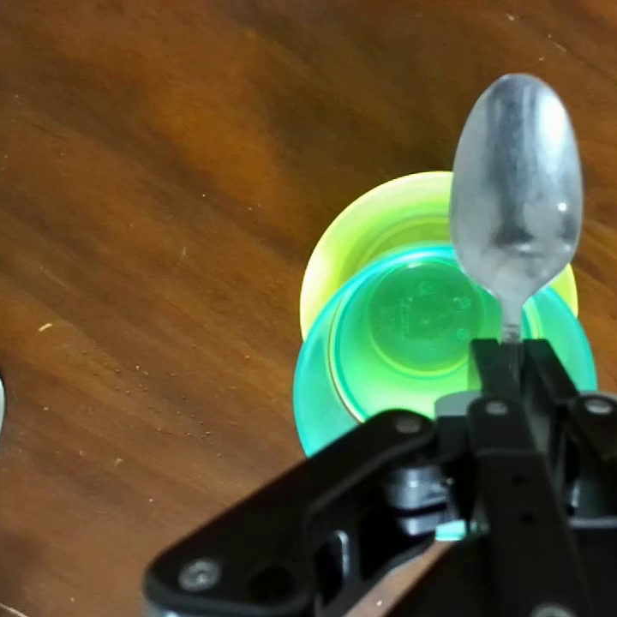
* **the spoon located at (518,183) len (centimetres):** 6.9
* **width (the spoon located at (518,183)) (centimetres):** 3.5
